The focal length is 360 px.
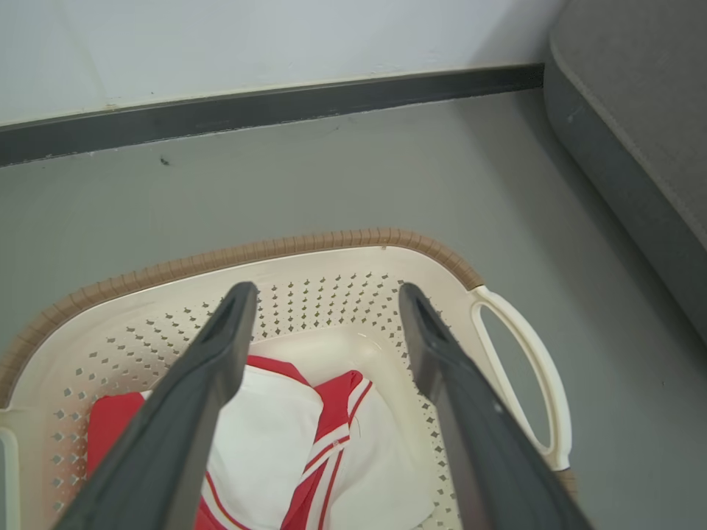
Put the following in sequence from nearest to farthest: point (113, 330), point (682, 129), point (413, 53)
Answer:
1. point (113, 330)
2. point (682, 129)
3. point (413, 53)

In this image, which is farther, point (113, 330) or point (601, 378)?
point (601, 378)

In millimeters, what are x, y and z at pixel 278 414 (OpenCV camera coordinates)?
(-60, 121, 276)

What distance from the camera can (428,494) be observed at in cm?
29.3

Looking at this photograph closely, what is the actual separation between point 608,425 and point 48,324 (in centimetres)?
49.7

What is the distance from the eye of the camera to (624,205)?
0.443 m

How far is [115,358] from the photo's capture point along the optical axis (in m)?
0.222

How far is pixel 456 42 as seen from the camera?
46.7 centimetres

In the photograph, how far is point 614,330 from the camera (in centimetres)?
43.1

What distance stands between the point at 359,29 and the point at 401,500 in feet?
1.558

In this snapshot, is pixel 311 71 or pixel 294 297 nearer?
pixel 294 297

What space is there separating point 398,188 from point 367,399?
25.9cm

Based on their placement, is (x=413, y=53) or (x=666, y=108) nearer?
(x=666, y=108)

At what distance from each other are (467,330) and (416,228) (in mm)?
204

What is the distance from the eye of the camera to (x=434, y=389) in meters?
0.083

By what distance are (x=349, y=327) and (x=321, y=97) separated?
0.977 feet

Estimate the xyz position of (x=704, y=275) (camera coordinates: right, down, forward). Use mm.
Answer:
(358, 11, 373)

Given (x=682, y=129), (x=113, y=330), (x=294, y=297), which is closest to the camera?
(x=113, y=330)

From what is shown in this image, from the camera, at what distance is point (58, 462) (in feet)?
0.598

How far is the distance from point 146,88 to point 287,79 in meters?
0.155

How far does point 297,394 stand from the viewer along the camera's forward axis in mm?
289

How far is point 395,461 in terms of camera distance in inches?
12.05

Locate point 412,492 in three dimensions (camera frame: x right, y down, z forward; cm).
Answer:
(5.1, 19.4, 29.5)
